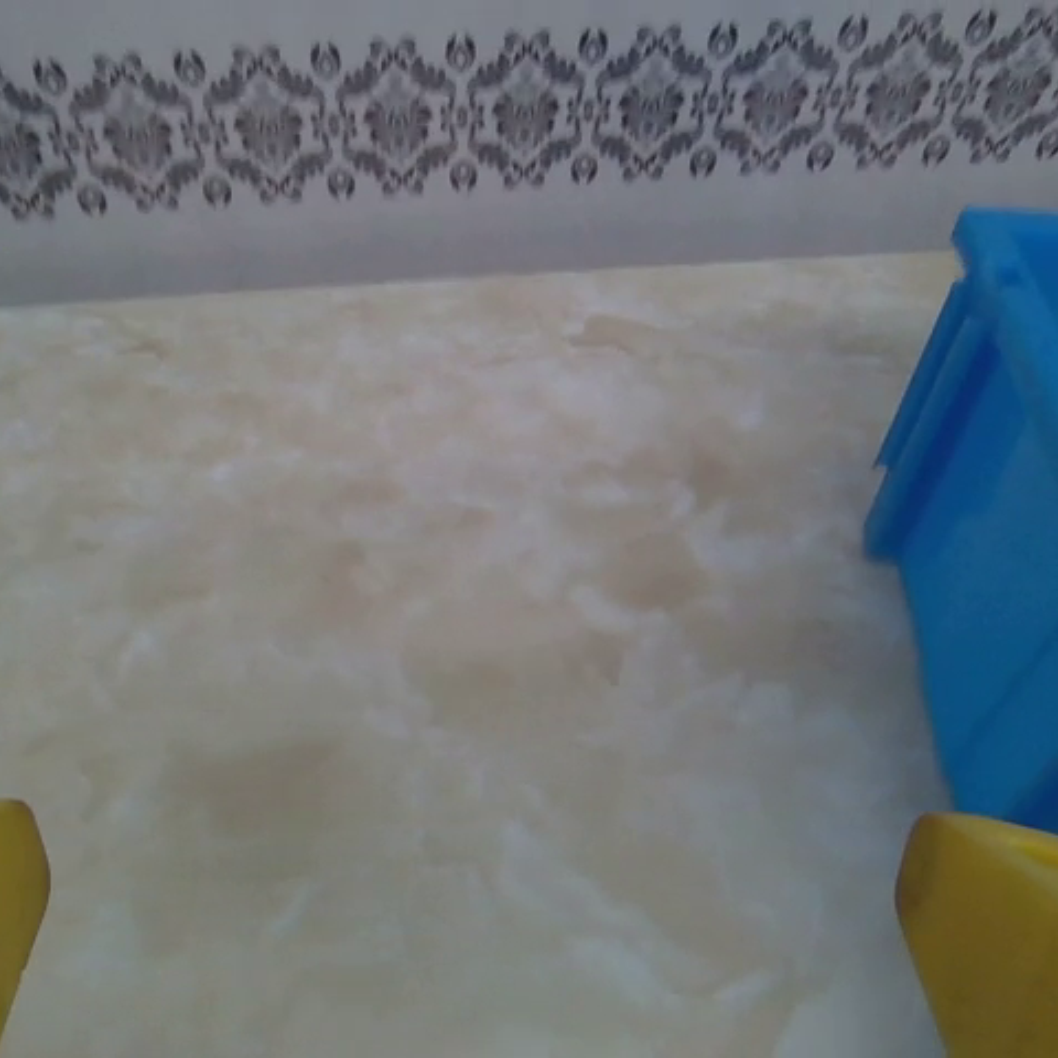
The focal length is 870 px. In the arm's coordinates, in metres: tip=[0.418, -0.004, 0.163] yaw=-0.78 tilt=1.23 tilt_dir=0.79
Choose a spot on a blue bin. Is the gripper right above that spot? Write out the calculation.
Blue bin: pixel (1030, 505)
Where the gripper would land: below the picture
Offset right in the picture ≈ 0.137 m
Offset up in the picture ≈ 0.112 m
Picture right, in the arm's axes = (cos(yaw), sin(yaw)) = (cos(-0.78), sin(-0.78)) = (0.711, -0.703)
Picture up, in the arm's axes = (-sin(yaw), cos(yaw)) = (0.703, 0.711)
Move = offset right * picture right + offset up * picture up = 0.137 * (0.711, -0.703) + 0.112 * (0.703, 0.711) = (0.176, -0.017) m
New position = tip + move = (0.418, -0.004) + (0.176, -0.017) = (0.594, -0.021) m
Distance to move = sqrt(0.176^2 + (-0.017)^2) = 0.177 m
Lined up (within 0.02 m)? 0.177 >= 0.02, so no
